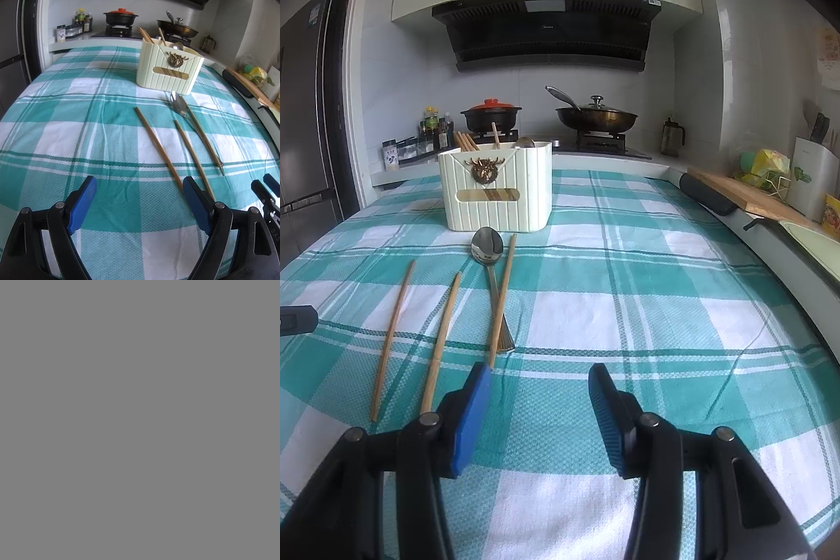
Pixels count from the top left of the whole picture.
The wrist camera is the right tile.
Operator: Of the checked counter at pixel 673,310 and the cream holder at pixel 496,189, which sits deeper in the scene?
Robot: cream holder
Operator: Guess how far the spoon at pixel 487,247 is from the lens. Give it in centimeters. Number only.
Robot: 31.7
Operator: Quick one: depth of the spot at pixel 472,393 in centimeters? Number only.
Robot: 8.7
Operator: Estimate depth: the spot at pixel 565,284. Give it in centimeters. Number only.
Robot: 27.9
